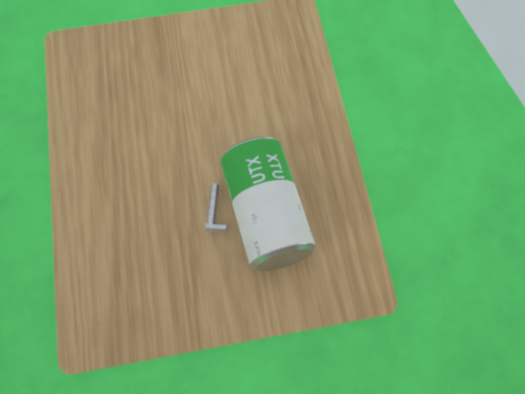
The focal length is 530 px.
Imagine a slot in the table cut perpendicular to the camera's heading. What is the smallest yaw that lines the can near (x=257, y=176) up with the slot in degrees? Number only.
74
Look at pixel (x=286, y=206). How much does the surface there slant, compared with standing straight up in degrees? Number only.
64
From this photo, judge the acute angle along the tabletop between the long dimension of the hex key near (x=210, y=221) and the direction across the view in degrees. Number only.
86
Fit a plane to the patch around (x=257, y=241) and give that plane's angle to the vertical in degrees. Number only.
48
